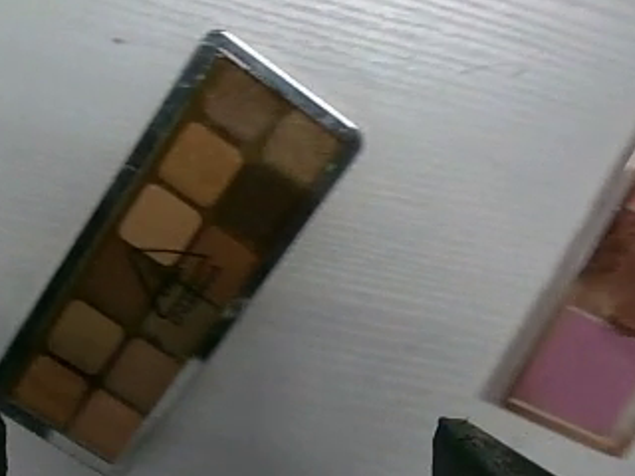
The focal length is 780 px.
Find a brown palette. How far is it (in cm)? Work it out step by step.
Location: (243, 149)
Edges: (52, 437), (290, 80)
Size in the image = √((290 - 52)² + (437 - 80)²) = 429 px
Actual size ≈ 13.1 cm
Depth = focal length × actual size / size in the image = 780 × 13.1 / 429 = 23.8 cm
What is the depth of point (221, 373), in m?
0.245
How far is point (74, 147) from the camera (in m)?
0.223
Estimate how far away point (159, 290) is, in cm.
23.3
